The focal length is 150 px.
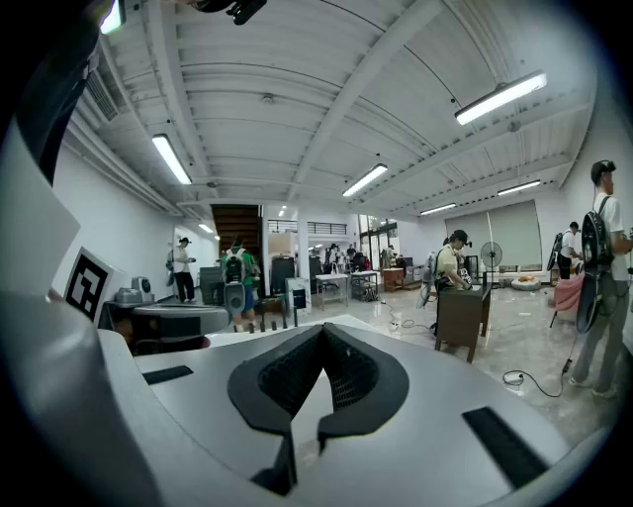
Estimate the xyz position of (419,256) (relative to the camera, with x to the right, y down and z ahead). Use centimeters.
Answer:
(379.9, 12.6, 533.5)

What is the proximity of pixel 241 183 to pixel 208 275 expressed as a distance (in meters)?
2.184

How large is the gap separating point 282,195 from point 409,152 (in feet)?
9.794

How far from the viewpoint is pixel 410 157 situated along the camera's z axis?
221.1 cm

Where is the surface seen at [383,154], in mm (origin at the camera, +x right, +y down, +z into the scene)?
(1031, -1707, 2219)

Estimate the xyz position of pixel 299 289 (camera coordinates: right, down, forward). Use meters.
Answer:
(-0.531, 0.784, 3.199)

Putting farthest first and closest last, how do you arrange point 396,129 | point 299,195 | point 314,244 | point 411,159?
point 314,244, point 299,195, point 411,159, point 396,129

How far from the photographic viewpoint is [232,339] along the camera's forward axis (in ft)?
3.458

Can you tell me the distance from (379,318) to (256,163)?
3.747 metres

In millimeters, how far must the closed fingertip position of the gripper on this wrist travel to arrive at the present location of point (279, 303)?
3661

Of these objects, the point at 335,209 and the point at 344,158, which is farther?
the point at 335,209

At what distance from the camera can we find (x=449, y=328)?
4.122 ft

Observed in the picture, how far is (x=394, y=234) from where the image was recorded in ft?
18.187

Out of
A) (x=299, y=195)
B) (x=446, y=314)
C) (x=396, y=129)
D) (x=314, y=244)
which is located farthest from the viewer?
(x=314, y=244)

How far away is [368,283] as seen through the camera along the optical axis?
174.27 inches

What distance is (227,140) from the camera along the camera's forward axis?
162.2 centimetres

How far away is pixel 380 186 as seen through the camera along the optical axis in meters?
3.326

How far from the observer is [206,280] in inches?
111.55

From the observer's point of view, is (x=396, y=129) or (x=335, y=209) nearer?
(x=396, y=129)

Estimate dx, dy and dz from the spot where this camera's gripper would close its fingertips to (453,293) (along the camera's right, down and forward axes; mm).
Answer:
(1376, 367, 1155)

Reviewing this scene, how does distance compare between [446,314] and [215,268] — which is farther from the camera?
[215,268]

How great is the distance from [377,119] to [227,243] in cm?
470.9

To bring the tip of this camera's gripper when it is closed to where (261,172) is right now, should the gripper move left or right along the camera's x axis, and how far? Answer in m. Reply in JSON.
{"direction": "left", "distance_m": 1.217}

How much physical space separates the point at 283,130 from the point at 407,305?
4.278 m

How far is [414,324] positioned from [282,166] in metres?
3.736

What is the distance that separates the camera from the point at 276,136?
174.0 centimetres

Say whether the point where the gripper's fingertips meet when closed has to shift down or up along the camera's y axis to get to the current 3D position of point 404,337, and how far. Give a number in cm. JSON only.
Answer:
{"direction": "down", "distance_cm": 119.2}
